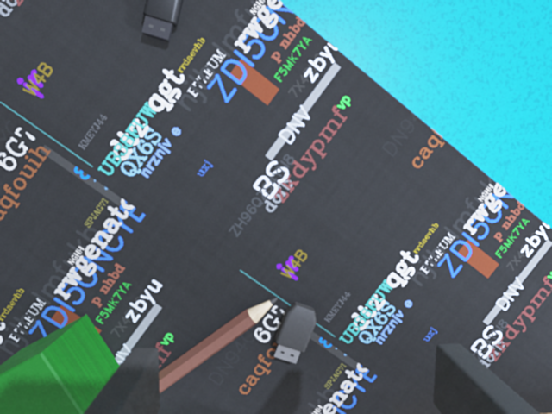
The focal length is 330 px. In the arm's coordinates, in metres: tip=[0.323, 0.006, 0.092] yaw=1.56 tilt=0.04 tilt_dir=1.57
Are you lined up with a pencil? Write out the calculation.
Pencil: pixel (212, 344)
Spot straight below the gripper: (277, 285)
Gap right in the picture ~ -0.038 m
Gap up in the picture ~ -0.030 m
Picture right, in the arm's axes = (cos(yaw), sin(yaw)) = (cos(1.56), sin(1.56)) = (0.011, 1.000)
Picture up, in the arm's axes = (-sin(yaw), cos(yaw)) = (-1.000, 0.011)
Move = gap right * picture right + gap up * picture up = -0.038 * (0.011, 1.000) + (-0.030) * (-1.000, 0.011) = (0.030, -0.038) m
New position = tip + move = (0.323, 0.006) + (0.030, -0.038) = (0.353, -0.032) m
Length of the move = sqrt(0.030**2 + (-0.038)**2) = 0.048 m
Lined up (within 0.02 m)? 0.048 >= 0.02, so no
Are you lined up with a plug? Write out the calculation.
Plug: pixel (295, 331)
Spot straight below the gripper: (277, 285)
Gap right in the picture ~ 0.010 m
Gap up in the picture ~ -0.025 m
Picture right, in the arm's axes = (cos(yaw), sin(yaw)) = (cos(1.56), sin(1.56)) = (0.011, 1.000)
Picture up, in the arm's axes = (-sin(yaw), cos(yaw)) = (-1.000, 0.011)
Move = gap right * picture right + gap up * picture up = 0.010 * (0.011, 1.000) + (-0.025) * (-1.000, 0.011) = (0.025, 0.010) m
New position = tip + move = (0.323, 0.006) + (0.025, 0.010) = (0.348, 0.016) m
Length of the move = sqrt(0.025**2 + 0.010**2) = 0.027 m
Lined up (within 0.02 m)? 0.027 >= 0.02, so no
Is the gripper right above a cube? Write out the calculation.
Cube: pixel (57, 372)
Spot straight below the gripper: (277, 285)
Gap right in the picture ~ -0.106 m
Gap up in the picture ~ -0.025 m
Picture right, in the arm's axes = (cos(yaw), sin(yaw)) = (cos(1.56), sin(1.56)) = (0.011, 1.000)
Picture up, in the arm's axes = (-sin(yaw), cos(yaw)) = (-1.000, 0.011)
Move = gap right * picture right + gap up * picture up = -0.106 * (0.011, 1.000) + (-0.025) * (-1.000, 0.011) = (0.024, -0.106) m
New position = tip + move = (0.323, 0.006) + (0.024, -0.106) = (0.347, -0.100) m
Length of the move = sqrt(0.024**2 + (-0.106)**2) = 0.109 m
Lined up (within 0.02 m)? 0.109 >= 0.02, so no
